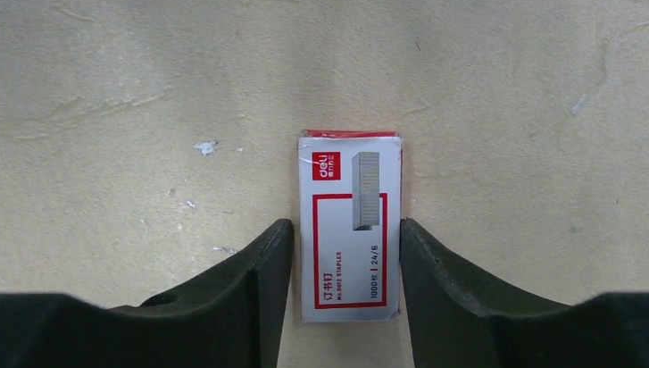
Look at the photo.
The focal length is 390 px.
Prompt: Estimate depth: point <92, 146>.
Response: 14.9 cm.

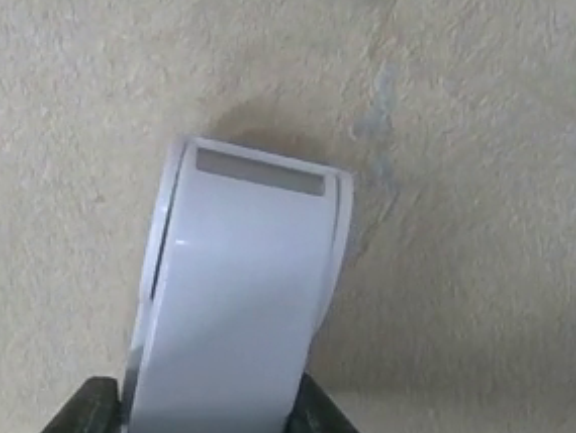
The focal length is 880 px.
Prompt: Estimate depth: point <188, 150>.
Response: 12.8 cm.

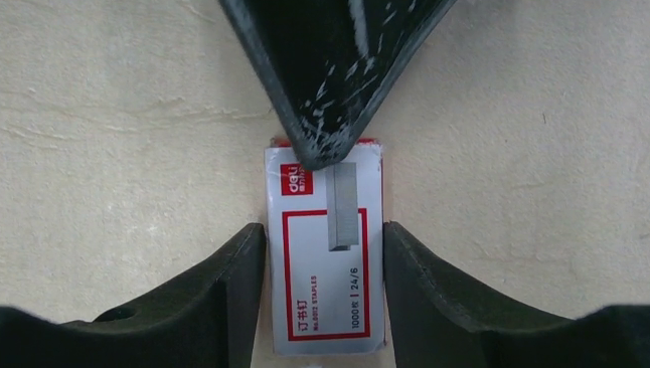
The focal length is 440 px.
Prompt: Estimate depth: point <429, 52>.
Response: 15.0 cm.

